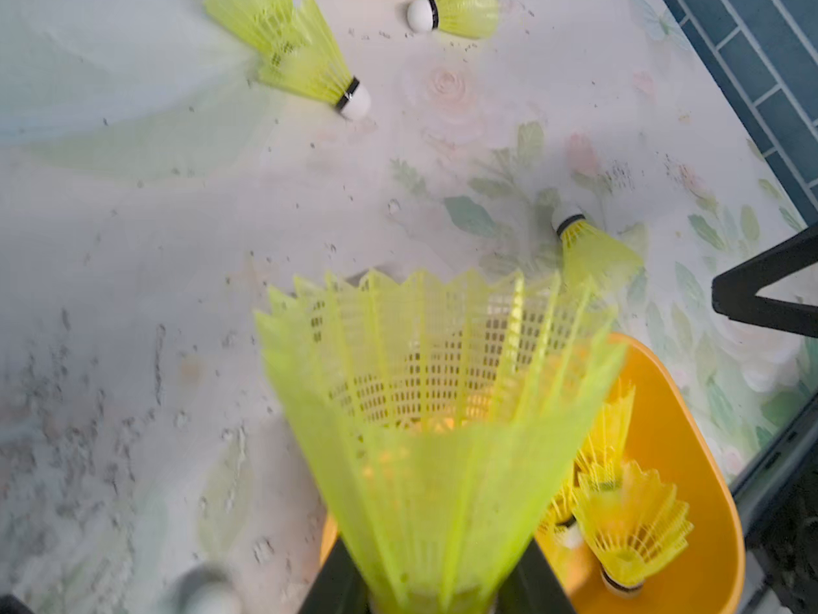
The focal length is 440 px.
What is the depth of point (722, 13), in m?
0.592
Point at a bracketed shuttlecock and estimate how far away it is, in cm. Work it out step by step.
Pixel: (634, 516)
Edge pixels: (588, 543), (677, 499)
Apparent size = sqrt((677 - 588)^2 + (543 - 499)^2) = 99 px
Physical size: about 5.9 cm
Depth = focal length * physical size / apparent size = 440 * 5.9 / 99 = 26.2 cm
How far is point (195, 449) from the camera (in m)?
0.233
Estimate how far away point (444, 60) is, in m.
0.406
